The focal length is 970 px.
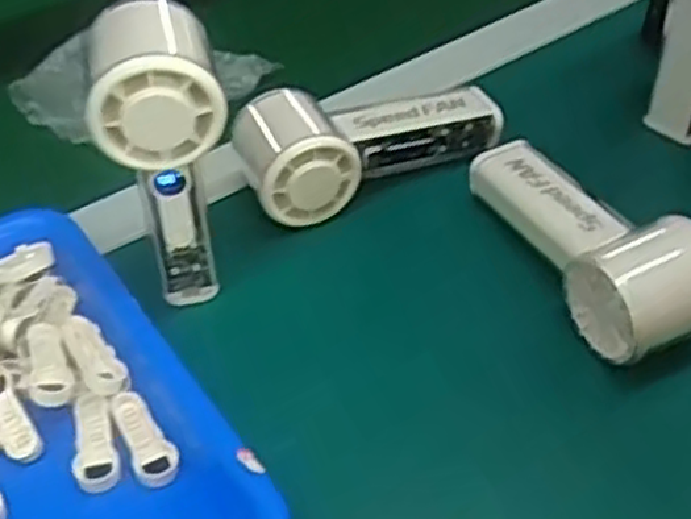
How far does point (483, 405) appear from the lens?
48.4cm

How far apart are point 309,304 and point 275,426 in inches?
2.63

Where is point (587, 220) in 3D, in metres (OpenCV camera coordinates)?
(0.122, -0.020, 0.488)

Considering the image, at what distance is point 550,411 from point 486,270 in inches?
3.22

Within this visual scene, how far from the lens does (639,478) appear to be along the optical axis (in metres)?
0.461

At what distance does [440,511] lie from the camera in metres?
0.475

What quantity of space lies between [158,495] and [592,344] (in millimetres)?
216

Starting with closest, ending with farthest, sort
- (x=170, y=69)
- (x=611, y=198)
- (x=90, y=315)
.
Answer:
(x=170, y=69) → (x=90, y=315) → (x=611, y=198)

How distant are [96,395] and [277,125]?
0.182m

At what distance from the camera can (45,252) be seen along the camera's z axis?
0.501 meters

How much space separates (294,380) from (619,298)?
6.78 inches

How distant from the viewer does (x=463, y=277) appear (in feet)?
1.676

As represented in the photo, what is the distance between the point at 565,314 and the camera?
482mm

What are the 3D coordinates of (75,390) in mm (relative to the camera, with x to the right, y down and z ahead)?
(-124, 60, 445)

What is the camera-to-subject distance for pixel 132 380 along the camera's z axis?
0.455 meters

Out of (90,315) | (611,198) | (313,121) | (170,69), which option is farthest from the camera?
(611,198)

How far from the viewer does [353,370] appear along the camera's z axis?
0.503m

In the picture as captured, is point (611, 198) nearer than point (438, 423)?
No

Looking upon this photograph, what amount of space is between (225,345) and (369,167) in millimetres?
128

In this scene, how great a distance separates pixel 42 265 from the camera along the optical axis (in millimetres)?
497

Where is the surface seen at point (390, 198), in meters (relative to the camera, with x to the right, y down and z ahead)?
(0.026, -0.035, 0.553)

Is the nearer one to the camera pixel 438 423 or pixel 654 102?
pixel 438 423

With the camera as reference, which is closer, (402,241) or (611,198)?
(402,241)
